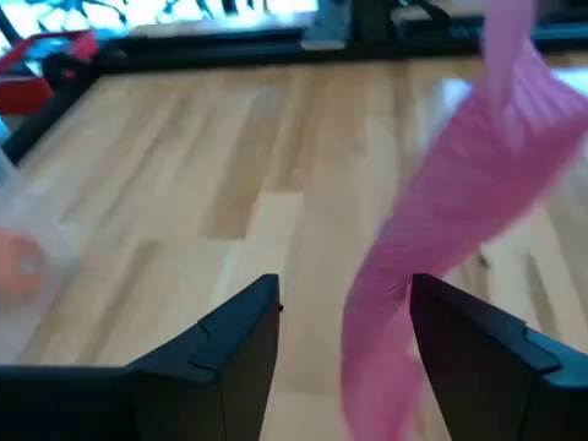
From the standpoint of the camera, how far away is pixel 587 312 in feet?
0.76

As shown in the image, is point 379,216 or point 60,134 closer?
point 379,216

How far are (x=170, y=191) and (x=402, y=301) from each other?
0.936 feet

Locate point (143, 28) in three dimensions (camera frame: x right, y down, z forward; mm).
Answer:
(-233, -298, 617)

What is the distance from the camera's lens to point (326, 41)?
0.47 metres

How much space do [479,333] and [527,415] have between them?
0.049 ft

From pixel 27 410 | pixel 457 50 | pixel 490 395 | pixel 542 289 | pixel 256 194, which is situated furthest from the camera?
pixel 457 50

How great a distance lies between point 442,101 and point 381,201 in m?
0.15

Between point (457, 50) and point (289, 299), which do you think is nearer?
point (289, 299)

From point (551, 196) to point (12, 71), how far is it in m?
2.62

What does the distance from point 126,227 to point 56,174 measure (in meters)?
0.13

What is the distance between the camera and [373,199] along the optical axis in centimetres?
31.8

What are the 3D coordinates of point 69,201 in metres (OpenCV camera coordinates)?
(-0.210, -0.018, 0.370)

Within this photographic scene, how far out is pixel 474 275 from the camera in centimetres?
25.9

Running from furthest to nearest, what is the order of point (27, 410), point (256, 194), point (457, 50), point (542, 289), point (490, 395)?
point (457, 50) > point (256, 194) > point (542, 289) > point (490, 395) > point (27, 410)

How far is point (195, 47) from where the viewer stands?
0.55 meters

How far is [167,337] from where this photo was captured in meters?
0.26

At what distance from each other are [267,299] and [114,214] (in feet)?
0.99

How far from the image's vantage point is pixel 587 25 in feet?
1.41

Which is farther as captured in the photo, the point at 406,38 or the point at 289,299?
the point at 406,38

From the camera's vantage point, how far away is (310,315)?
0.847ft

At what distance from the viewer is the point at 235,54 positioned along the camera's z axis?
1.652ft

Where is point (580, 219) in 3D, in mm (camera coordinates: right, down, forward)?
(202, 0, 276)
